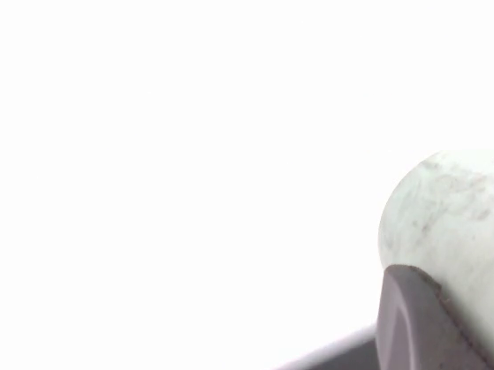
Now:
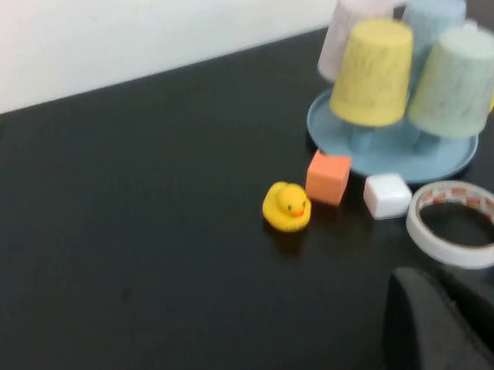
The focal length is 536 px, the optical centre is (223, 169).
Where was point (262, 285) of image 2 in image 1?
out of view
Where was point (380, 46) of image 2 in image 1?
out of view
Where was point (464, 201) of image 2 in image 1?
out of view
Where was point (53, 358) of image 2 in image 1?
out of view
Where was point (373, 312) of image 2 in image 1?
out of view
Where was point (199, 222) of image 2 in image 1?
out of view
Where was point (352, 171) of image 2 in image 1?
out of view
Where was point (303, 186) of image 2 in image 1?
out of view
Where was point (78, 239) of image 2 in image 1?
out of view
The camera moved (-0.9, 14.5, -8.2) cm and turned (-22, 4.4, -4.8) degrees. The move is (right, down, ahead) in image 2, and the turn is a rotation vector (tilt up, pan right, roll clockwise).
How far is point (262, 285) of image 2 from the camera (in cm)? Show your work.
Match in image 1: out of view, so can't triangulate
Estimated depth: about 47.1 cm
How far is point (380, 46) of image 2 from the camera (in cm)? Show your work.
Match in image 1: out of view, so can't triangulate
Estimated depth: about 50.2 cm
